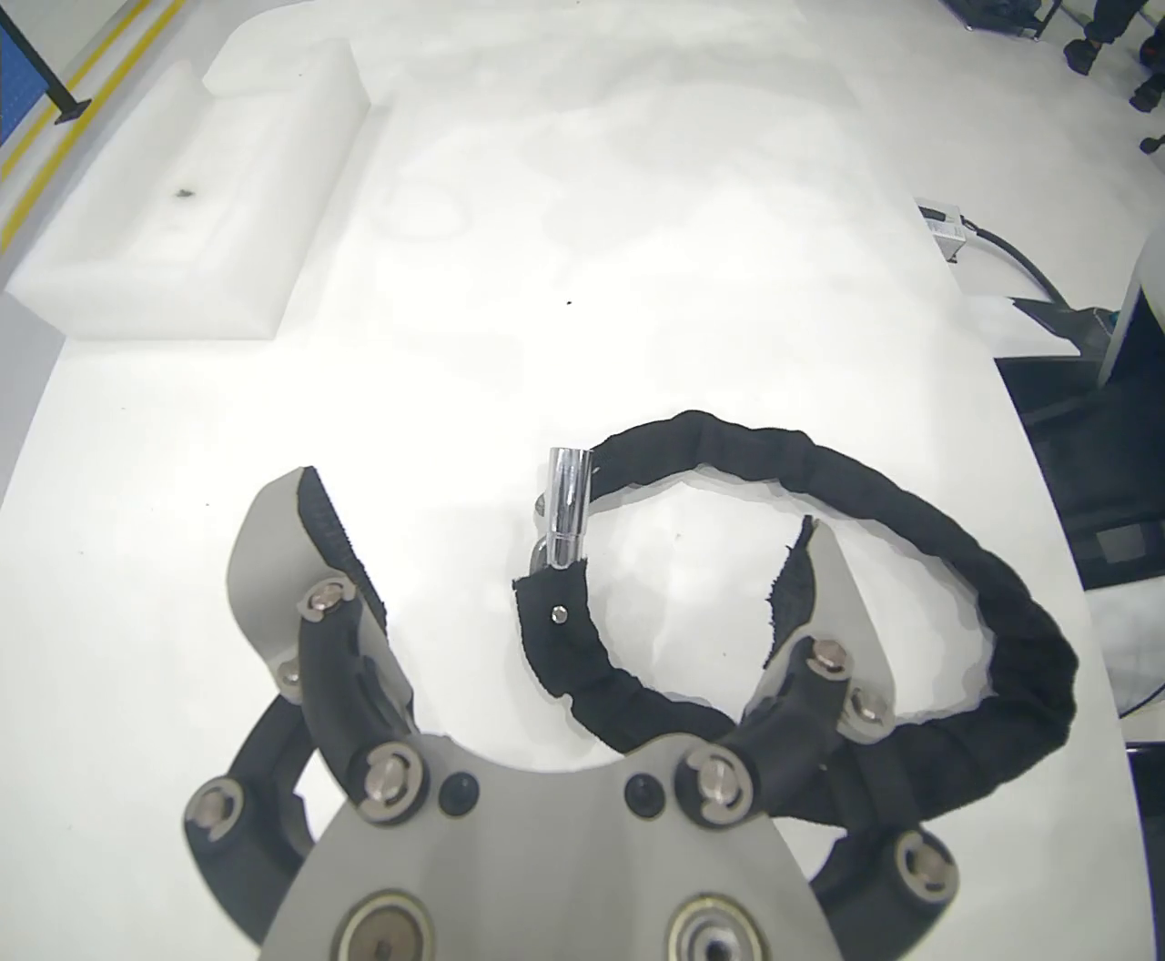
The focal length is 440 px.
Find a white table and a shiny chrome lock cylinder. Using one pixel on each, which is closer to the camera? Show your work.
White table: pixel (637, 227), depth ≈ 28.6 cm
Shiny chrome lock cylinder: pixel (570, 507), depth ≈ 17.6 cm
Depths: 17.6 < 28.6
Closer: shiny chrome lock cylinder
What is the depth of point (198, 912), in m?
0.158
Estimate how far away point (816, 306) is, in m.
0.257
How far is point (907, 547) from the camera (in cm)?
20.2
